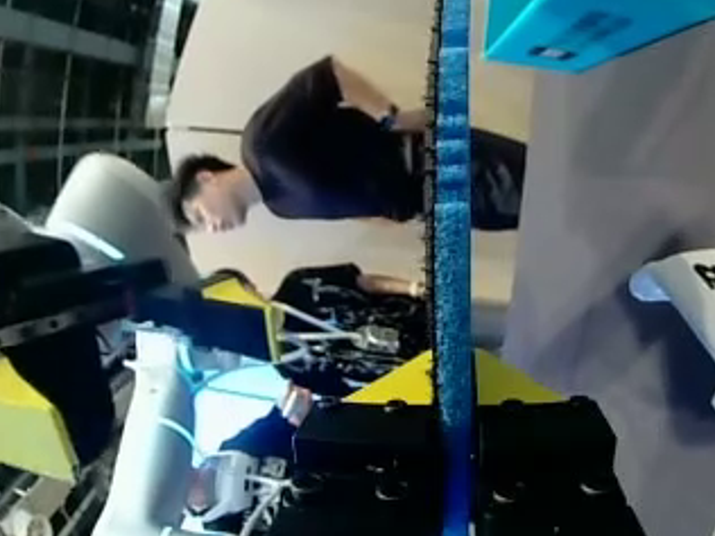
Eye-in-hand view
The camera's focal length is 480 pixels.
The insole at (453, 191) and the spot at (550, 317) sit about 26.2 in from each other.
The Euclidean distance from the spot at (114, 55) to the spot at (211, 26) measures 186.6 in.
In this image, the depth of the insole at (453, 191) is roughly 2.9 in.
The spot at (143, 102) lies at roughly 234.8 in from the camera.
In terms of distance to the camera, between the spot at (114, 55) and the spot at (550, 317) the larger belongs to the spot at (114, 55).
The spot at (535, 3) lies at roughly 13.7 in from the camera.
